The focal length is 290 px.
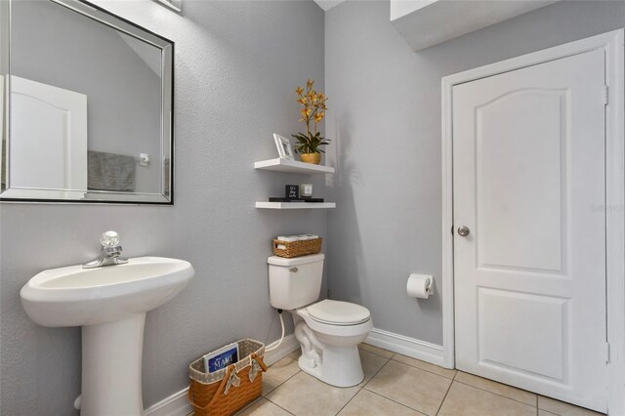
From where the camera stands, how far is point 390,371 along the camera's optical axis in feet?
6.32

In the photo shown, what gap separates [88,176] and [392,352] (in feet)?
7.32

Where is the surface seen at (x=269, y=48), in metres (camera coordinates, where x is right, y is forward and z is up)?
(-0.31, 2.04, 1.15)

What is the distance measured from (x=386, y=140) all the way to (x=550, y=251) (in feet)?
4.13

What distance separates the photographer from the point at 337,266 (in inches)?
99.2

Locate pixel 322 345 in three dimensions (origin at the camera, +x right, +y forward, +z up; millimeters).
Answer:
(67, 1866, -898)

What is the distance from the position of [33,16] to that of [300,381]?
87.2 inches

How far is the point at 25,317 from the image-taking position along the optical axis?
106 cm

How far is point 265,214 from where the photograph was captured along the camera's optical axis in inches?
78.4

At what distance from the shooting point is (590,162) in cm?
153

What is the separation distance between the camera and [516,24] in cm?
173

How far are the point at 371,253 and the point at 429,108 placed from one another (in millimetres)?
1169

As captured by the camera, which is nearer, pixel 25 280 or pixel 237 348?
pixel 25 280

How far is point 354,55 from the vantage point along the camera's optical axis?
2.39m

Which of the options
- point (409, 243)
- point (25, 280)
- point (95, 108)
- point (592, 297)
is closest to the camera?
point (25, 280)

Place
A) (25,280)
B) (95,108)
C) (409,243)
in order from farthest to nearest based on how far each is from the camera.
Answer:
(409,243) → (95,108) → (25,280)

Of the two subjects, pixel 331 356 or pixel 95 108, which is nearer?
pixel 95 108

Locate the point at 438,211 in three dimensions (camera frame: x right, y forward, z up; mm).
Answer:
(890, 2006, -24)

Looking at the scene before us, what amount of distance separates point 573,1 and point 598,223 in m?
1.22

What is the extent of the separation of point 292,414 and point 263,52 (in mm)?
2254

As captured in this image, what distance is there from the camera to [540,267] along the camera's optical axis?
166cm

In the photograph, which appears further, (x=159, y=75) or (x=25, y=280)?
(x=159, y=75)

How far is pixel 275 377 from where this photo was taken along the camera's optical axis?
1861mm
